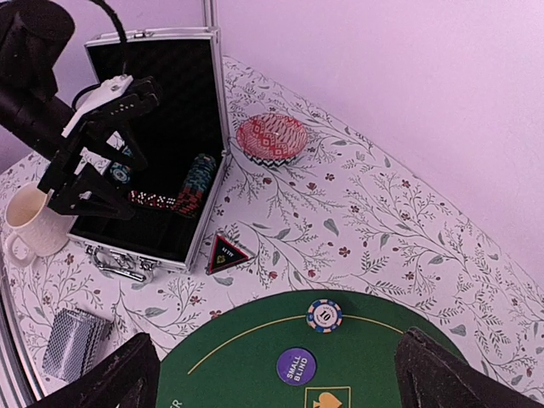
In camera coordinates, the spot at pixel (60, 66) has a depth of 0.49 meters.
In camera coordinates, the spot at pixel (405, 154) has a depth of 0.50 meters.
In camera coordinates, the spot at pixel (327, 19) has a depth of 0.46 meters.
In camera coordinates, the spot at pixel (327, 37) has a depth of 0.49 meters.
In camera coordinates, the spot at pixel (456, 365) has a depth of 0.06 meters.
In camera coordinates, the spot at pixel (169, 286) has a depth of 0.36 meters.
